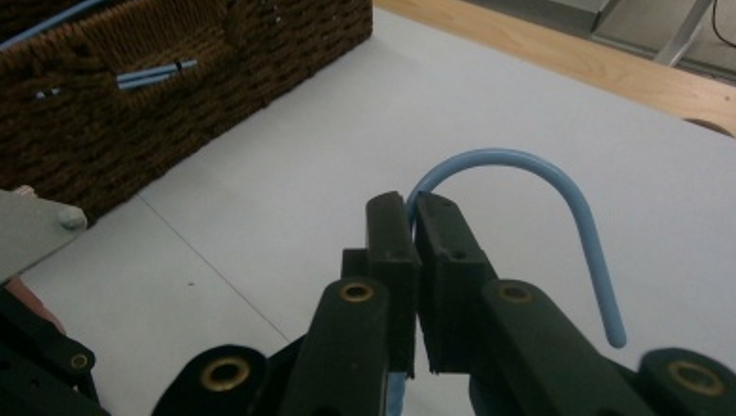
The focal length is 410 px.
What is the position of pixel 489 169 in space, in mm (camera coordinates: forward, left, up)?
(280, -83, 26)

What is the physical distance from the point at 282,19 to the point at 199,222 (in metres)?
0.16

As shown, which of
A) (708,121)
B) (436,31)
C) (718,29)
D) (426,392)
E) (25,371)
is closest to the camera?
(25,371)

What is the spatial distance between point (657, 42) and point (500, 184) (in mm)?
1584

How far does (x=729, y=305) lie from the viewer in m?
0.21

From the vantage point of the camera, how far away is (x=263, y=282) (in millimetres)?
237

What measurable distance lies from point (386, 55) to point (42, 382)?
329 mm

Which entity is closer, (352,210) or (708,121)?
(352,210)

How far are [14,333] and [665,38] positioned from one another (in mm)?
1861

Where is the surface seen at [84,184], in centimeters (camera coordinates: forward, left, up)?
(25.3, 17.5, 1.5)

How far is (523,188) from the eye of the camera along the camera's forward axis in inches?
10.57

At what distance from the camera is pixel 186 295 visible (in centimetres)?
23.5

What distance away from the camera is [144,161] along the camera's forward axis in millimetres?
276

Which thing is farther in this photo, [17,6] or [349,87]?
[17,6]

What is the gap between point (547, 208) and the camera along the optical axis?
0.26 meters

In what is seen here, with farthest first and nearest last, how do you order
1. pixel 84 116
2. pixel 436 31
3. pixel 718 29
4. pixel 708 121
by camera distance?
pixel 718 29 > pixel 436 31 > pixel 708 121 > pixel 84 116

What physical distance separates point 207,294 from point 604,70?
1.247 feet

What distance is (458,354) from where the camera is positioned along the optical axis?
0.08 metres

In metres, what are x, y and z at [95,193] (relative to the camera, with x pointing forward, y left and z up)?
(0.260, 0.173, 0.009)

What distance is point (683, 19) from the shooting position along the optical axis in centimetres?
149.2

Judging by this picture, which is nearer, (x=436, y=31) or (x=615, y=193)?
(x=615, y=193)

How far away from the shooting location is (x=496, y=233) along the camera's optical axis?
248 mm

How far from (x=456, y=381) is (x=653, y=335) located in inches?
4.07
